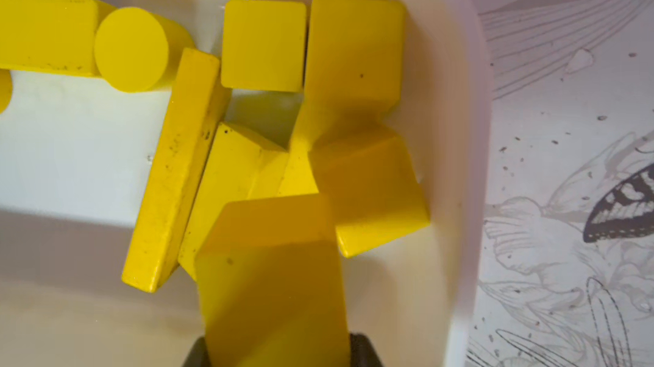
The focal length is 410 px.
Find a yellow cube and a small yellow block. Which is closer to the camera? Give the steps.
Yellow cube: at (262, 56), depth ≈ 14.7 cm
Small yellow block: at (270, 260), depth ≈ 8.4 cm
Depths: 8.4 < 14.7
Answer: small yellow block
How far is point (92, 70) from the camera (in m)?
0.160
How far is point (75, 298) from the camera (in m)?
0.197
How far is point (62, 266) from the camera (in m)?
0.199
